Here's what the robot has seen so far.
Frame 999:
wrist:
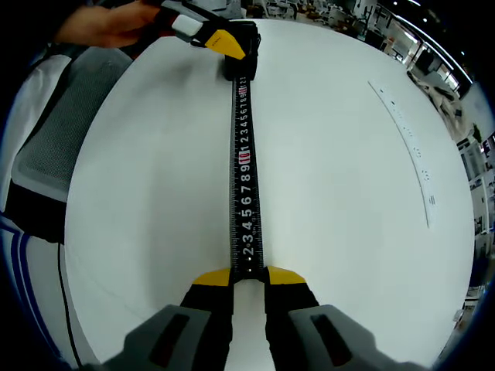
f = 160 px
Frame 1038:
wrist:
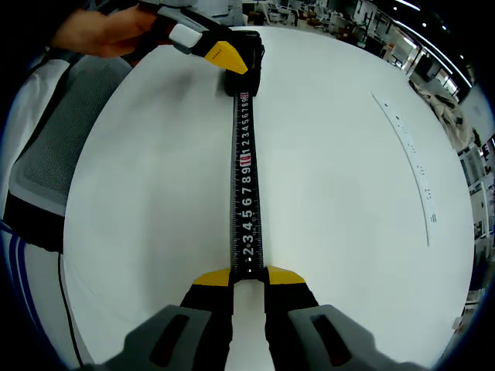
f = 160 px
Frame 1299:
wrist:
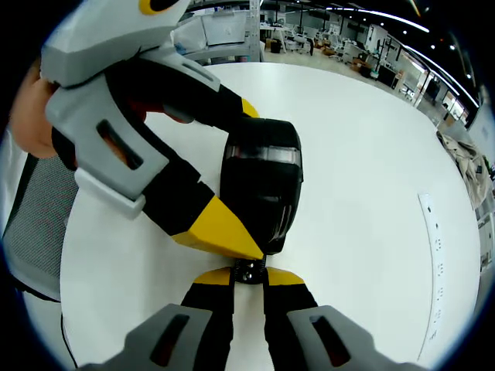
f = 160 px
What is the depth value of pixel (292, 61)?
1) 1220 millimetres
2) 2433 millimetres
2
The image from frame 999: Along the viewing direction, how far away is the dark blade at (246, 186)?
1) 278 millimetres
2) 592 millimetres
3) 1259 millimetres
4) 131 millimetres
4
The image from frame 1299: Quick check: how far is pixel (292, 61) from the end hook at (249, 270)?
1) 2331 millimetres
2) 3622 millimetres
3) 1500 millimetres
2
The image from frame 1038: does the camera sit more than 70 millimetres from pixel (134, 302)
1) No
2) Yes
2
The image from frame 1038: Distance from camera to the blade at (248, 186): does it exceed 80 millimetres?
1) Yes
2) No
1
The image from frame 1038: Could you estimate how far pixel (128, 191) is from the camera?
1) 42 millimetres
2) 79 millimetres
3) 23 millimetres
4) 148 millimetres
4
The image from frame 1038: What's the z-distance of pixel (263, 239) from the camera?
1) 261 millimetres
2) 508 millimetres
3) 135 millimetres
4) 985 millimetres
3
